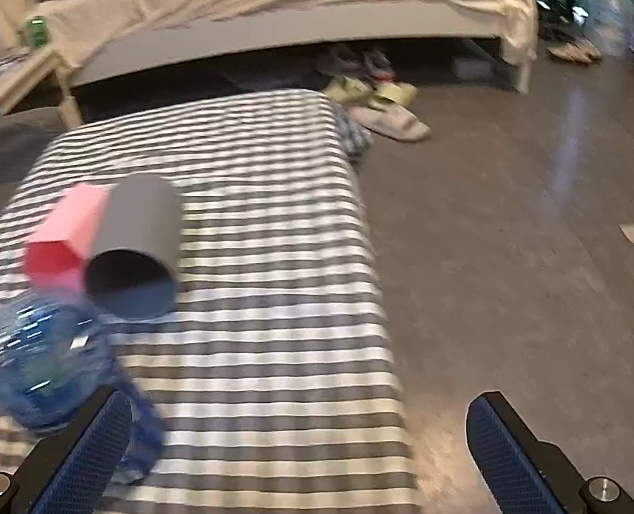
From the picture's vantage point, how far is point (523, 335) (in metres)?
0.869

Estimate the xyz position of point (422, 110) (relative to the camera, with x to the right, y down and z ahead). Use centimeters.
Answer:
(39.2, -53.9, 157.3)

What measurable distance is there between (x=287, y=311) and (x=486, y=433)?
0.730 feet

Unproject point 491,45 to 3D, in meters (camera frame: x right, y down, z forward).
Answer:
(0.788, -0.949, 1.758)

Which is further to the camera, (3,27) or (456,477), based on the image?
(3,27)

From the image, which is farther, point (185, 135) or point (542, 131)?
point (542, 131)

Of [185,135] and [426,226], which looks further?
[426,226]

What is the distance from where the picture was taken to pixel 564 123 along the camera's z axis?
1.498m

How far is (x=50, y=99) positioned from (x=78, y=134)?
109.2cm

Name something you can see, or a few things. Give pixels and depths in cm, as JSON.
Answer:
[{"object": "blue cup", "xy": [45, 361], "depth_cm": 17.0}, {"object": "pink hexagonal cup", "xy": [59, 237], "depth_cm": 29.9}, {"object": "grey cup", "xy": [140, 244], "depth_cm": 27.5}]

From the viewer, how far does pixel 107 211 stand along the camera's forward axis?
1.022 ft

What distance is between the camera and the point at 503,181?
4.078 feet

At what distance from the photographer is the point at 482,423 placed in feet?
0.327

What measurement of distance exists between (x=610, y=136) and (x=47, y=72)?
2.116 m

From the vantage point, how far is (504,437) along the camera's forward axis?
0.290 feet

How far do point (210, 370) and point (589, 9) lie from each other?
3.055m

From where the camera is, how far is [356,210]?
389 millimetres

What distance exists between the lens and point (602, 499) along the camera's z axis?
0.063 metres
